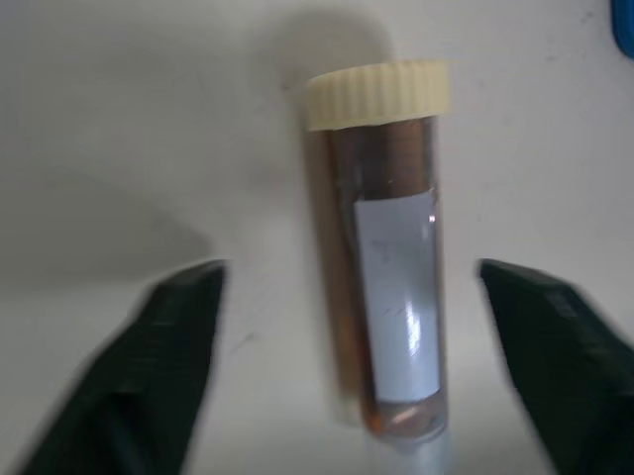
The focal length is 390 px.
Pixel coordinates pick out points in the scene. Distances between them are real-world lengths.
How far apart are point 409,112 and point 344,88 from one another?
1.6 centimetres

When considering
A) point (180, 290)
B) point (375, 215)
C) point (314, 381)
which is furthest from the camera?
point (314, 381)

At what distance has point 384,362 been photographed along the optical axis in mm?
109

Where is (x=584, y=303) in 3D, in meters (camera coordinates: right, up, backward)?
(0.050, -0.012, -0.072)

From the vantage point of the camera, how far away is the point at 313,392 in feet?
0.439

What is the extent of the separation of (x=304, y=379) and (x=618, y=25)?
0.523 feet

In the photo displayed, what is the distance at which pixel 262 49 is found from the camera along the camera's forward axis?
0.334 feet

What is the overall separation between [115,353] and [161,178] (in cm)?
5.3

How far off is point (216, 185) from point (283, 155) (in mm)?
20

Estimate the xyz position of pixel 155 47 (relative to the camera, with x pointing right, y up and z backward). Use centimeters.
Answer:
(-3.9, 4.7, -9.4)

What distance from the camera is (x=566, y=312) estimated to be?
0.070 meters

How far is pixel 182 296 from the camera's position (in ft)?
0.245

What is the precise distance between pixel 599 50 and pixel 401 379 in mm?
129

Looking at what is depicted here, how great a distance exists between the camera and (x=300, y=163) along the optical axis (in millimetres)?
112

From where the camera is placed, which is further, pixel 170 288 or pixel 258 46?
pixel 258 46

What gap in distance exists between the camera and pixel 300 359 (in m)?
0.130

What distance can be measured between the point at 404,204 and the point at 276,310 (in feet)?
0.175

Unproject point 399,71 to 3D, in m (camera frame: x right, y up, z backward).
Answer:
(0.019, 0.038, -0.088)

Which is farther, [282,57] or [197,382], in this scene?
[282,57]

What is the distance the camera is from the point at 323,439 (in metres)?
0.139

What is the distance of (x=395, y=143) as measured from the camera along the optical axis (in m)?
0.092

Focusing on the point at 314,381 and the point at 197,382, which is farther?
the point at 314,381

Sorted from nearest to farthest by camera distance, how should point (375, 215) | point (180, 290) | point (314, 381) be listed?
point (180, 290), point (375, 215), point (314, 381)
